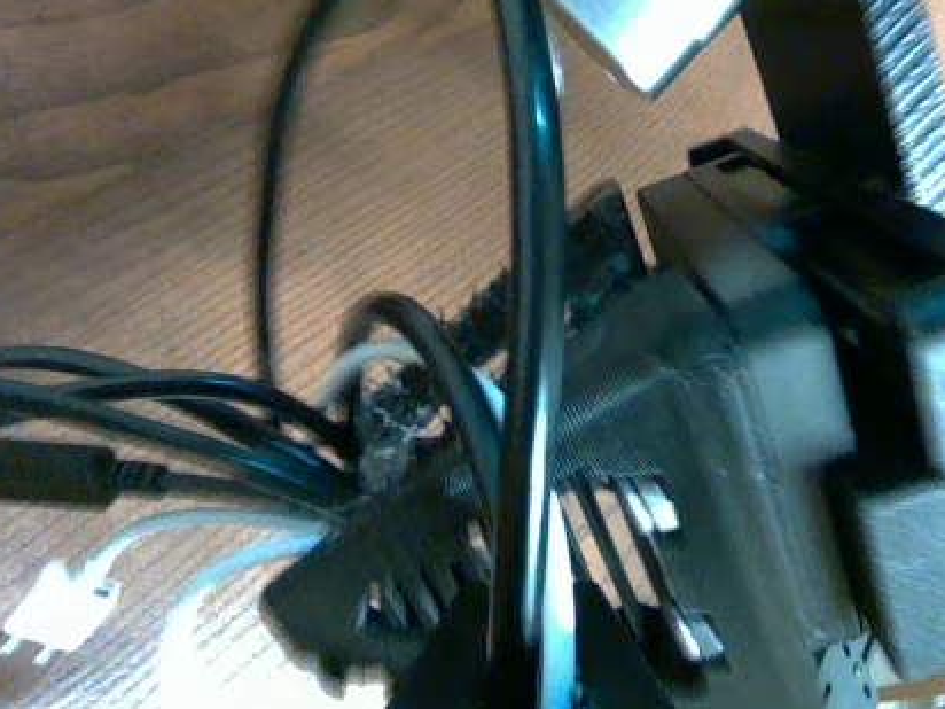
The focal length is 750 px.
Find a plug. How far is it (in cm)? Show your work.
Location: (65, 606)
Endpoints: (27, 595), (85, 636)
Apparent size = √((85 - 27)² + (636 - 595)²) = 71 px
Physical size ≈ 1.9 cm
Depth = focal length · physical size / apparent size = 750 · 1.9 / 71 = 20.1 cm
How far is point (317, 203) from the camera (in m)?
0.278
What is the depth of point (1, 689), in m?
0.194
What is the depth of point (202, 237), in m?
0.247
